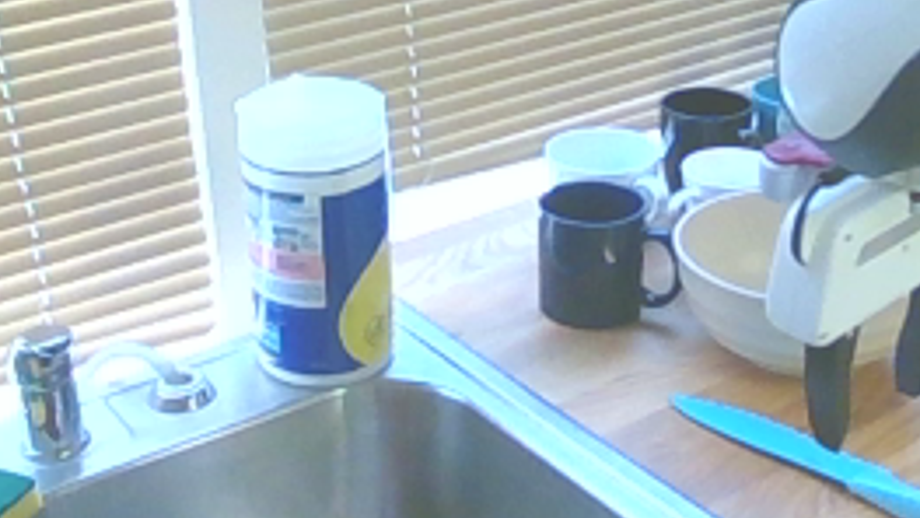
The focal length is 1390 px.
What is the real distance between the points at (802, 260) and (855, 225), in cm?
3.2
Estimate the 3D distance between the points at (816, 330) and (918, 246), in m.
0.09
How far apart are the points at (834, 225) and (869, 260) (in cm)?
4.6
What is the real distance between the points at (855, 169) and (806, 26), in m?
0.07
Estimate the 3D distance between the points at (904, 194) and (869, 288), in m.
0.05
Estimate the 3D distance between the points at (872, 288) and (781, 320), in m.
0.06
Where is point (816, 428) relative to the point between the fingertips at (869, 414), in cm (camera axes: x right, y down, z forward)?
-4.1, 0.3, -2.9
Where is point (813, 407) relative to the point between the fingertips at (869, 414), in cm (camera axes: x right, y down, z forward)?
-4.5, -1.0, -3.5
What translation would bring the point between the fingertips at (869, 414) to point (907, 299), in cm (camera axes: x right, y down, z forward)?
2.4, -7.0, 0.1
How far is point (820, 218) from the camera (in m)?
0.71
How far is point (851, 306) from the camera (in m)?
0.74
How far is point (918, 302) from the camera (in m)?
0.83
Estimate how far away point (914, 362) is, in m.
0.85
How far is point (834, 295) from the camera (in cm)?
72.4
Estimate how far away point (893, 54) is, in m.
0.57
